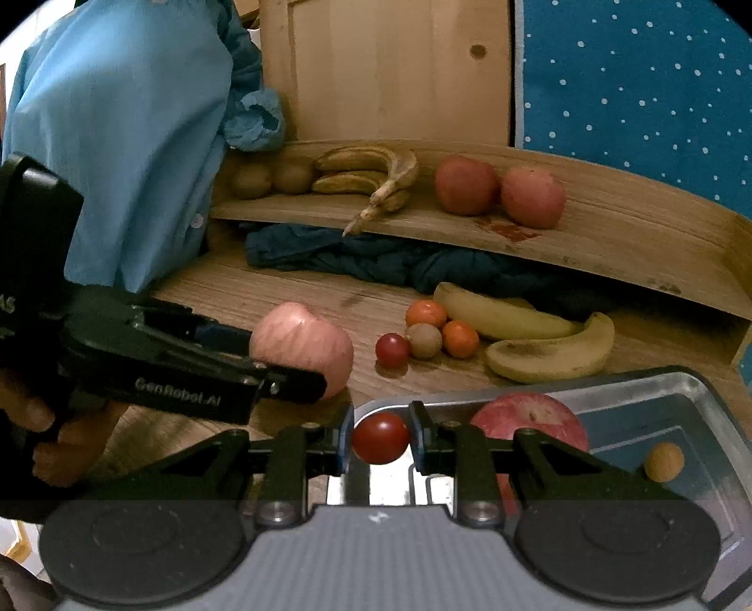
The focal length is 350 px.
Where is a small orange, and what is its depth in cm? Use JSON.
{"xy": [460, 338], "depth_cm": 25.2}
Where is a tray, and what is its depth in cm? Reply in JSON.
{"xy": [630, 412], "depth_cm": 19.8}
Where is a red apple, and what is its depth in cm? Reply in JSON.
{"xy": [510, 412], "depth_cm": 15.3}
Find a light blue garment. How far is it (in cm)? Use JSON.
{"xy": [131, 98], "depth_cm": 26.3}
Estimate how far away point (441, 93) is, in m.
0.328
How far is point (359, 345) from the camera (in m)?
0.282
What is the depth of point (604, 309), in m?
0.277
